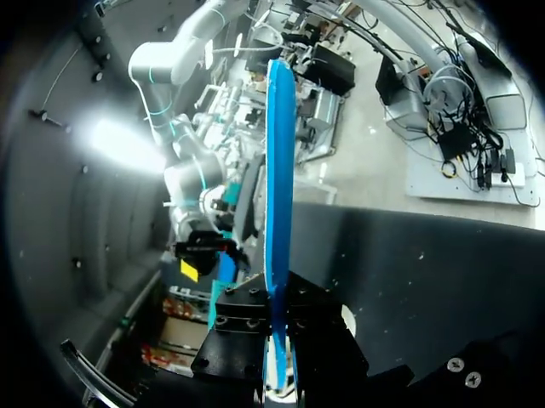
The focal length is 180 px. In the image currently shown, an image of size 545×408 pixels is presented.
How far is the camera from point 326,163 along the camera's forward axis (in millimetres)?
1830

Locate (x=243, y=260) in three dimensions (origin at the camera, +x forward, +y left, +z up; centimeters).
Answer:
(33.0, 6.5, -9.9)

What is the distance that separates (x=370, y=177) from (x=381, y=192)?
17.0 cm

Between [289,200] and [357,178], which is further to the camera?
[357,178]

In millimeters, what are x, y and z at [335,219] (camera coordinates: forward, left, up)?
(291, -98, -19)

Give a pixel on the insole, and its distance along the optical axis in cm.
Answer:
(280,170), 6.6 cm

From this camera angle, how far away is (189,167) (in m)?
0.41

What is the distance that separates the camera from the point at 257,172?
1.35m

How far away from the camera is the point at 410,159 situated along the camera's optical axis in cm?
76.7

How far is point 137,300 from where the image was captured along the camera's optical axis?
8.805 feet

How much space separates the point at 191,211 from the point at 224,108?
5.190 ft

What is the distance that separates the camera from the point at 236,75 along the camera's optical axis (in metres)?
3.75

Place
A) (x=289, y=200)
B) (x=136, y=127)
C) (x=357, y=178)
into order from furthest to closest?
(x=136, y=127)
(x=357, y=178)
(x=289, y=200)

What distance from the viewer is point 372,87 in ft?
4.00

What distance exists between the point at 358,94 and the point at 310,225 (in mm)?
1766

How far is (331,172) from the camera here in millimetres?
1696

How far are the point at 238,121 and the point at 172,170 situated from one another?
343.5 cm

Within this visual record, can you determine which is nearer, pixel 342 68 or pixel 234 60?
pixel 342 68
